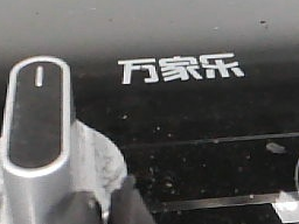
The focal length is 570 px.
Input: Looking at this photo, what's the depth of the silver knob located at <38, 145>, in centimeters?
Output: 13.1 cm
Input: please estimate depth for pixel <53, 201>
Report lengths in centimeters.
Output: 13.1 cm
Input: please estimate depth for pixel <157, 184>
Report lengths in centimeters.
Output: 17.7 cm
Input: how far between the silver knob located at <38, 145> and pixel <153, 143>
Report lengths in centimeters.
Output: 6.5 cm
